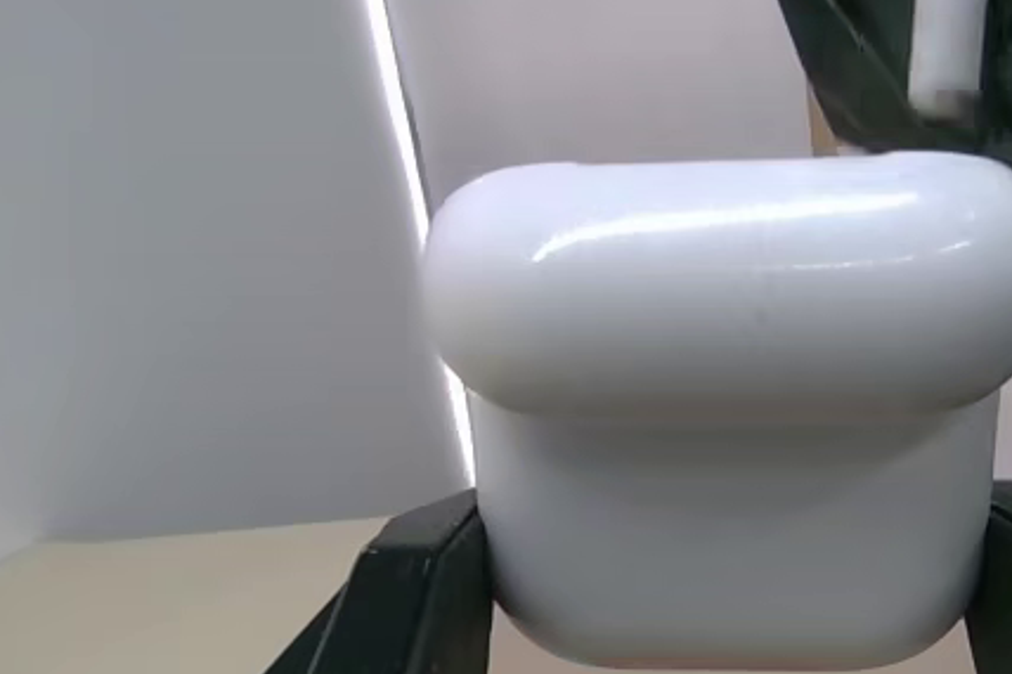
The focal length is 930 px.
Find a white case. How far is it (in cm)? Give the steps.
Pixel: (738, 410)
Edges: (473, 424), (996, 407)
Apparent span = √((996 - 473)² + (424 - 407)²) = 523 px
Real span ≈ 4.6 cm
Depth = focal length · real span / apparent span = 930 · 4.6 / 523 = 8.2 cm
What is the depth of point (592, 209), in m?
0.072
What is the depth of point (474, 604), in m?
0.088
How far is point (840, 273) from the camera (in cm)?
6.9
